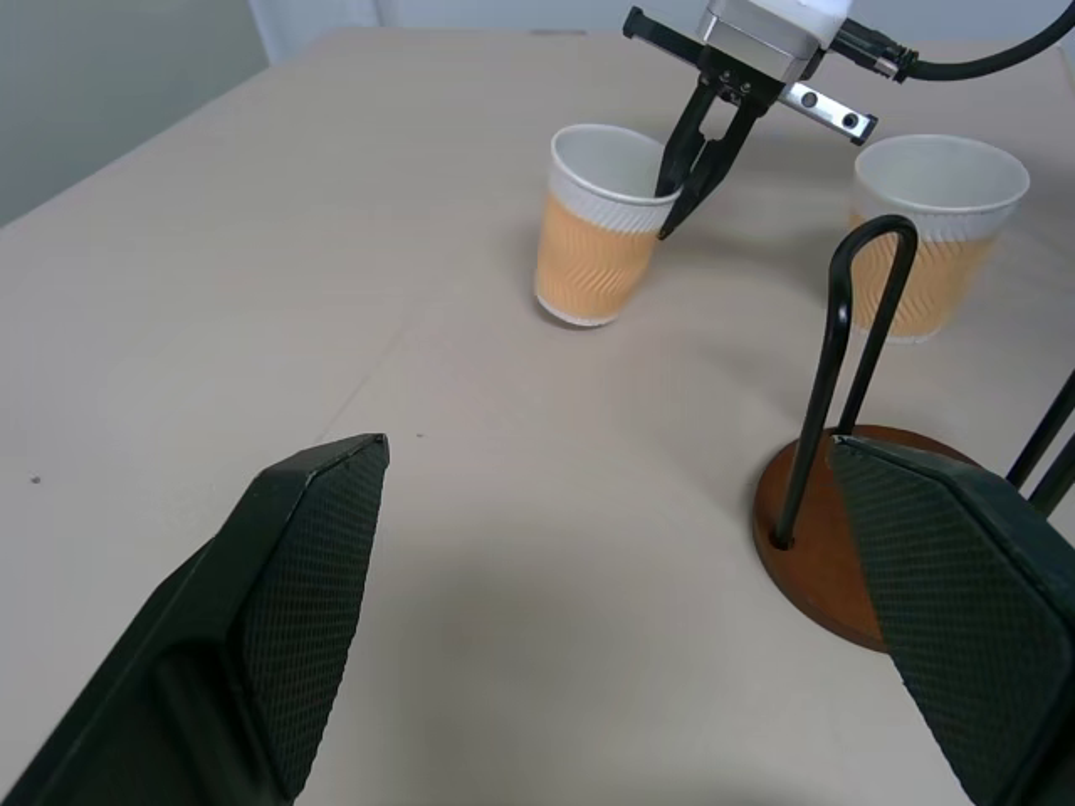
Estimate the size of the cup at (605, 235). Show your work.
Actual size ~ 10.5 cm
Edges: (595, 326), (619, 127)
Apparent size = sqrt((619 - 595)**2 + (326 - 127)**2) = 200 px
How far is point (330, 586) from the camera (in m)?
0.08
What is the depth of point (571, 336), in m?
0.38
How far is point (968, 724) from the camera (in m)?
0.07
